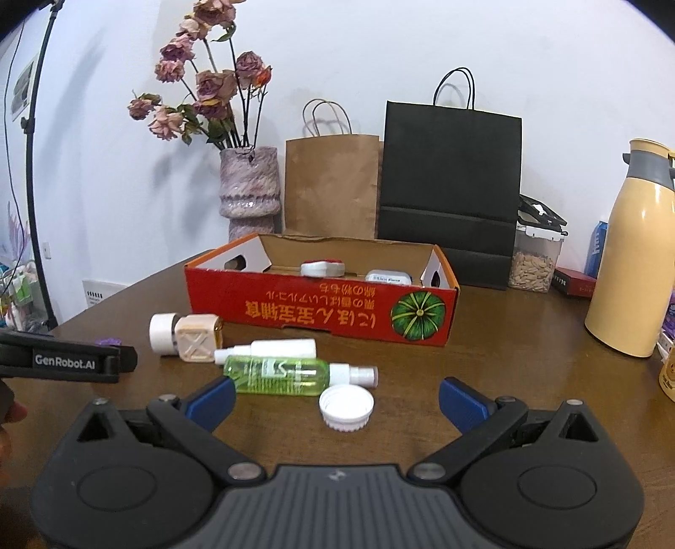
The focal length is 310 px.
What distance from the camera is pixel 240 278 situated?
0.35 metres

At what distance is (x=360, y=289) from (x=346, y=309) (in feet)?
0.10

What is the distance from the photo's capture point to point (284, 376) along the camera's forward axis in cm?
24.7

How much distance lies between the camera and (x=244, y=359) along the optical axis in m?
0.25

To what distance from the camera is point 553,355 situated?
321mm

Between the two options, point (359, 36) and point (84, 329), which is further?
point (359, 36)

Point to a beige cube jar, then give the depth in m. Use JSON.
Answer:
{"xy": [197, 343], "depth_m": 0.291}

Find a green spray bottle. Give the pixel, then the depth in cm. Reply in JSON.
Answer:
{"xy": [287, 376], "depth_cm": 24.7}

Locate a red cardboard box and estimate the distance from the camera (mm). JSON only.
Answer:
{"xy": [321, 306], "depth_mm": 349}

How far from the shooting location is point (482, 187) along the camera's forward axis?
1.594ft

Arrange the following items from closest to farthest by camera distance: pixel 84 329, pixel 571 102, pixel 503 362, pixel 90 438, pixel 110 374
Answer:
pixel 90 438, pixel 110 374, pixel 503 362, pixel 84 329, pixel 571 102

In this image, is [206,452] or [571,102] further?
[571,102]

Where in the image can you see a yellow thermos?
[631,270]

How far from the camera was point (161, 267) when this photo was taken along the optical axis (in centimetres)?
86.3

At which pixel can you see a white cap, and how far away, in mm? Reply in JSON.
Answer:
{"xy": [347, 408], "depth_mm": 229}

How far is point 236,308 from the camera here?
0.37m

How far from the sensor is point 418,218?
537 millimetres

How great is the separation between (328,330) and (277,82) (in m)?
0.61

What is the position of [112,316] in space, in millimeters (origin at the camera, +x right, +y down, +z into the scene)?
(-344, 17, 386)

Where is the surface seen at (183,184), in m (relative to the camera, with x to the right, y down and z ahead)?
(-0.428, -0.331, 0.743)

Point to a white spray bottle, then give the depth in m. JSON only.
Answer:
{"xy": [270, 349], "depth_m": 0.282}

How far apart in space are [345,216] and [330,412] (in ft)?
1.49

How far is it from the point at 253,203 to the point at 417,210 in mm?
322
